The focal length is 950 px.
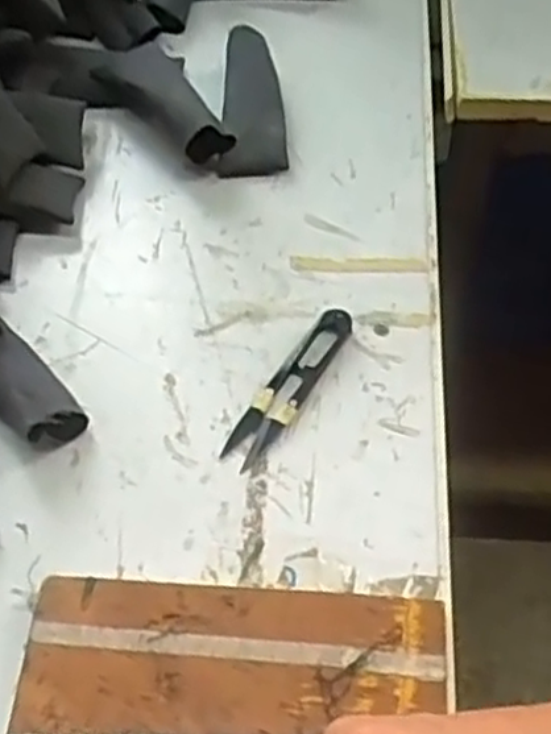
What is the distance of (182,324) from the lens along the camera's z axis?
50.9cm

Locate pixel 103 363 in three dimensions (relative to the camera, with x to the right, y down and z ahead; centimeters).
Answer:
(-9.0, -0.2, 49.6)

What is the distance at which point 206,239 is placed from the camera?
0.549m

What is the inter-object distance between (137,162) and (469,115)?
0.212 m

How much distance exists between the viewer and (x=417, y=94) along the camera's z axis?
60.7 centimetres

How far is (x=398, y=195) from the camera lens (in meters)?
0.563

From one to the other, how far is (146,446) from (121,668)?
115 millimetres

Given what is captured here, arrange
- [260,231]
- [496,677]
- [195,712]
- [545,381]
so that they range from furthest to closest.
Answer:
[496,677]
[545,381]
[260,231]
[195,712]

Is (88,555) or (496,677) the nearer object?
(88,555)

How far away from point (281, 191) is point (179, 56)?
0.136 metres

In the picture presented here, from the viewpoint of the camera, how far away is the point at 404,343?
1.649 ft

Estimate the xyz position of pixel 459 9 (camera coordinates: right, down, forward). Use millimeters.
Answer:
(121, -235, 631)

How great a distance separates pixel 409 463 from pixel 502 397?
1.979 feet

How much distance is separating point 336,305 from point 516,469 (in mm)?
654

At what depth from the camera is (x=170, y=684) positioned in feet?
1.279

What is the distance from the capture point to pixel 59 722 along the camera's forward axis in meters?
0.383

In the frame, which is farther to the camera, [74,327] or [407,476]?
[74,327]

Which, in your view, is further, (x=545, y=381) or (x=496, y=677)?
(x=496, y=677)

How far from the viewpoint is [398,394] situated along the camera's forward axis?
483 millimetres

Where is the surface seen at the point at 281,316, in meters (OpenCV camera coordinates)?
(0.003, -0.027, 0.514)

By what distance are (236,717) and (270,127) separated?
346 mm

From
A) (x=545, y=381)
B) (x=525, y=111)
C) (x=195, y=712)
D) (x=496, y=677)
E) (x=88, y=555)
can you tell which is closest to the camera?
(x=195, y=712)

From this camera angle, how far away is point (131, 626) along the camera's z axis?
406mm
